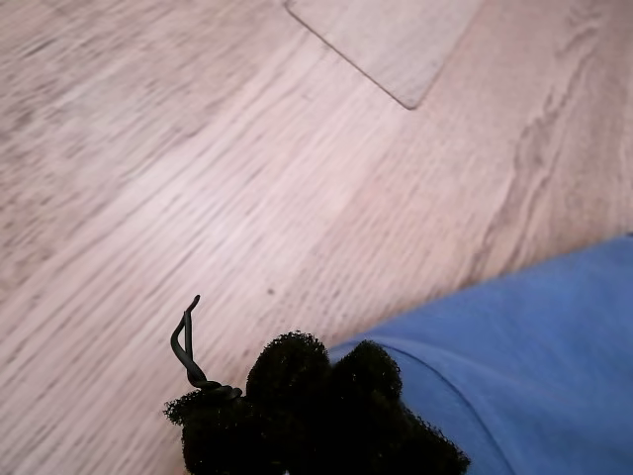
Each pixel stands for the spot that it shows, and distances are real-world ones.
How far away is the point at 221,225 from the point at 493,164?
141mm

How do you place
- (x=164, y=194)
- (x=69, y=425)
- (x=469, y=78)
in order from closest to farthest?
(x=69, y=425) → (x=164, y=194) → (x=469, y=78)

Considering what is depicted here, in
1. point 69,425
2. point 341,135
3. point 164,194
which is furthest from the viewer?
point 341,135

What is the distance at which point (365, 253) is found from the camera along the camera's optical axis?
0.454ft

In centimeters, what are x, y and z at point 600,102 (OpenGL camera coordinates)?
(19.4, 9.0, -23.2)

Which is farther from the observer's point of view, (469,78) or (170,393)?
(469,78)

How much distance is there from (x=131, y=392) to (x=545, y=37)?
0.311 m

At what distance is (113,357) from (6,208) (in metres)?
0.057

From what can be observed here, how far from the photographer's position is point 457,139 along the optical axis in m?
0.177

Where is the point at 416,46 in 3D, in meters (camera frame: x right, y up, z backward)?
(0.056, 0.105, -0.191)

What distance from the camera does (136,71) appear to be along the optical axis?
0.132m

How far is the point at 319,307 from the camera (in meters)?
0.126

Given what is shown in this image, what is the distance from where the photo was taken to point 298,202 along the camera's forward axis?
13.7 centimetres

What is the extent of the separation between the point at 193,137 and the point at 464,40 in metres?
0.174

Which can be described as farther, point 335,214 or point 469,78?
point 469,78

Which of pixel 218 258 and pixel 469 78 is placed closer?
pixel 218 258

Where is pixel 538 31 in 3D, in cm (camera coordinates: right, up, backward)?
(15.4, 14.0, -23.6)

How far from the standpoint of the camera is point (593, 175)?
0.664ft

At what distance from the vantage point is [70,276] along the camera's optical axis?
105 millimetres

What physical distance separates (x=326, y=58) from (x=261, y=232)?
9.5cm

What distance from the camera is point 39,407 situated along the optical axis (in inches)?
3.65

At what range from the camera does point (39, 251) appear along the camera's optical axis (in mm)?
104

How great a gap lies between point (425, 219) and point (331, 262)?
5.0 cm
